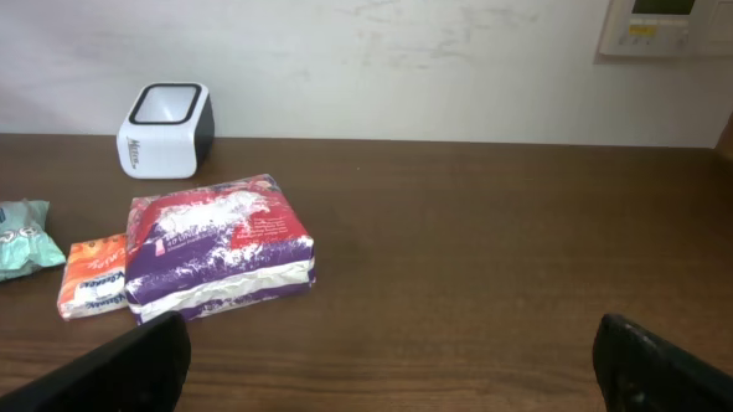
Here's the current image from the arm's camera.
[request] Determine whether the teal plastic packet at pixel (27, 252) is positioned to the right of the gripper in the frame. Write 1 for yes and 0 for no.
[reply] 0
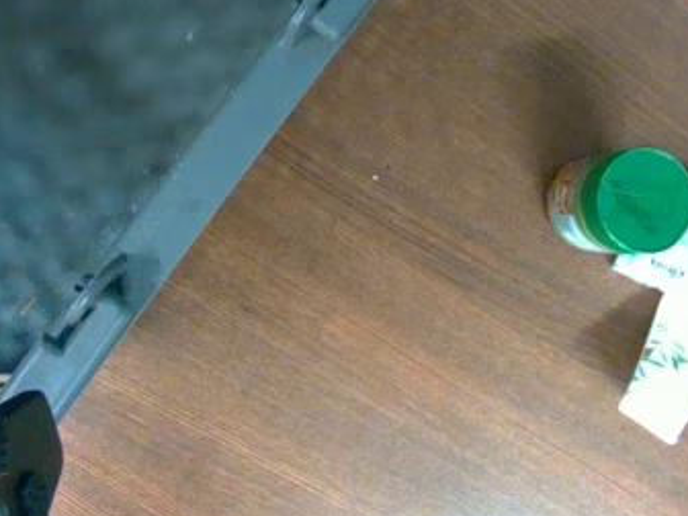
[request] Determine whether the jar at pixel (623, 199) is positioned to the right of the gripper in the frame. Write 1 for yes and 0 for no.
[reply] 1
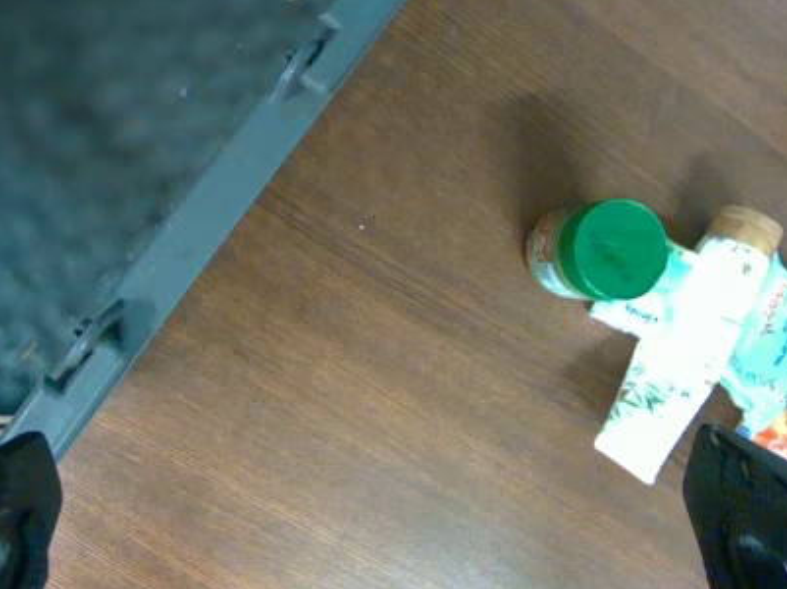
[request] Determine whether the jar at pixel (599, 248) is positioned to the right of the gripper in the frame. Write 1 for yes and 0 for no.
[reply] 1
